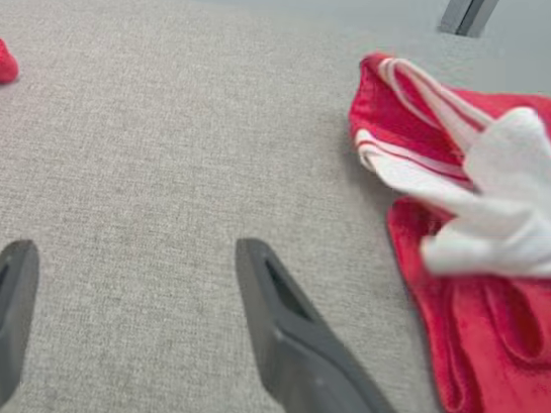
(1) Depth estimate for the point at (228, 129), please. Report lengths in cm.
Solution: 26.3
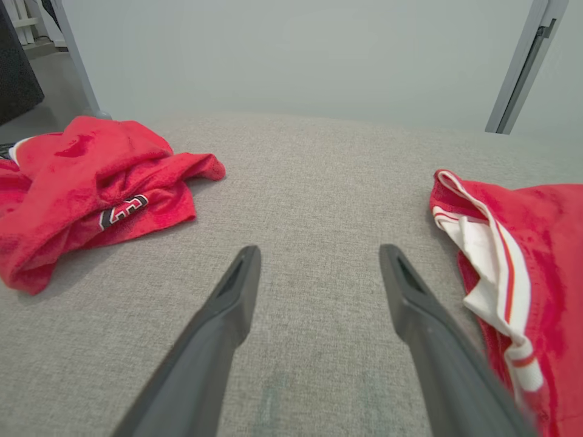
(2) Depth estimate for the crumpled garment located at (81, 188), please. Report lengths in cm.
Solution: 19.7
